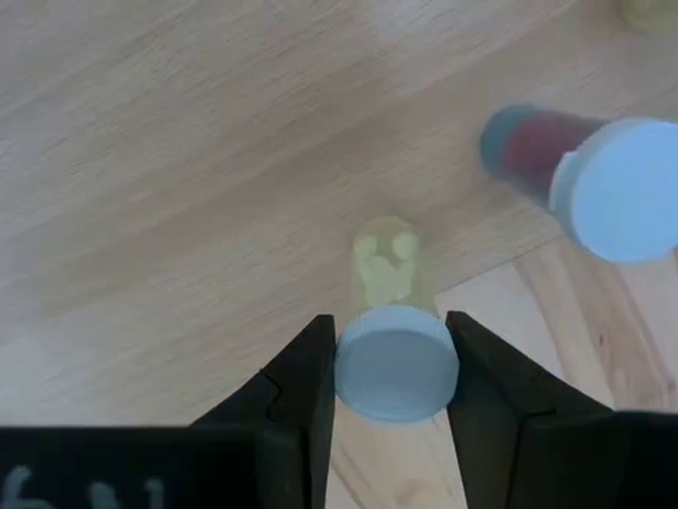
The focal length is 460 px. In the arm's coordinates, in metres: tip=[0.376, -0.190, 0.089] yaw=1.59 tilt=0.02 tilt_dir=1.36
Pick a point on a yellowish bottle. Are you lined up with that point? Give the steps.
Yellowish bottle: pixel (382, 233)
Where the gripper would land: (384, 333)
Offset right in the picture ≈ 0.003 m
Offset up in the picture ≈ 0.010 m
Picture right, in the arm's axes = (cos(yaw), sin(yaw)) = (cos(1.59), sin(1.59)) = (-0.019, 1.000)
Picture up, in the arm's axes = (-sin(yaw), cos(yaw)) = (-1.000, -0.019)
Move = offset right × picture right + offset up × picture up = 0.003 × (-0.019, 1.000) + 0.010 × (-1.000, -0.019) = (-0.010, 0.003) m
Goal = tip + move = (0.376, -0.190) + (-0.010, 0.003) = (0.366, -0.187) m
Distance to move = √((-0.010)² + 0.003²) = 0.010 m
Lined up (within 0.02 m)? 0.010 < 0.02, so yes
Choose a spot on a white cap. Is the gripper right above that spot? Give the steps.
White cap: pixel (633, 190)
Where the gripper would land: (384, 333)
Offset right in the picture ≈ 0.040 m
Offset up in the picture ≈ 0.038 m
Picture right, in the arm's axes = (cos(yaw), sin(yaw)) = (cos(1.59), sin(1.59)) = (-0.019, 1.000)
Picture up, in the arm's axes = (-sin(yaw), cos(yaw)) = (-1.000, -0.019)
Move = offset right × picture right + offset up × picture up = 0.040 × (-0.019, 1.000) + 0.038 × (-1.000, -0.019) = (-0.039, 0.039) m
Goal = tip + move = (0.376, -0.190) + (-0.039, 0.039) = (0.337, -0.151) m
Distance to move = √((-0.039)² + 0.039²) = 0.055 m
Lined up (within 0.02 m)? 0.055 ≥ 0.02, so no
